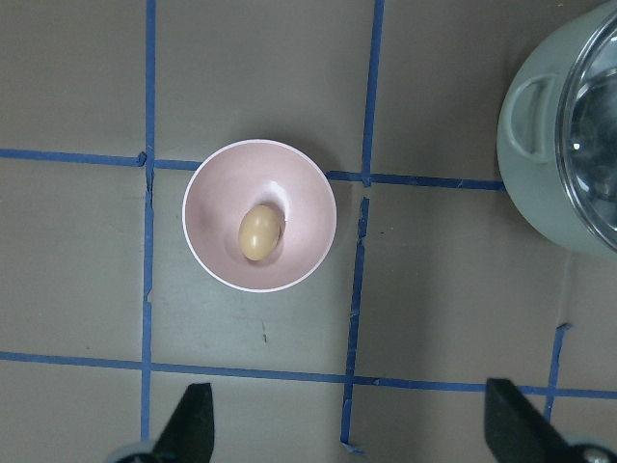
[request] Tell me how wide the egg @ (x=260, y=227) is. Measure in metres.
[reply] 0.041 metres
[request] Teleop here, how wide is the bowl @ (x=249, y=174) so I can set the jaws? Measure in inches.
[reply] 5.9 inches
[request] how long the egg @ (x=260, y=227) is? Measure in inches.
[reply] 2.3 inches
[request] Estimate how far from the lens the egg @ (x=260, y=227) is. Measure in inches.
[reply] 18.3 inches
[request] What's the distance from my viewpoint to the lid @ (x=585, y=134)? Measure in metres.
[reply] 0.447 metres
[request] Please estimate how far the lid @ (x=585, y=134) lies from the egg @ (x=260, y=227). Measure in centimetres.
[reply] 34.2 centimetres
